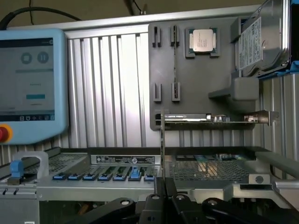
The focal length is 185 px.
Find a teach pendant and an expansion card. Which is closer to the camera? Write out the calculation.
Teach pendant: at (28, 84), depth: about 36.7 cm
Expansion card: at (205, 119), depth: about 28.9 cm
Depths: 28.9 < 36.7
Closer: expansion card
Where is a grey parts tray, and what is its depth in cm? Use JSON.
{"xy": [196, 79], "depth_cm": 36.7}
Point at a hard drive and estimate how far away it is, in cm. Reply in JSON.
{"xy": [261, 39], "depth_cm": 26.2}
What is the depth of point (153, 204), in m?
0.092
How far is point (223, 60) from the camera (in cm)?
36.2
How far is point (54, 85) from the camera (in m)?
0.361
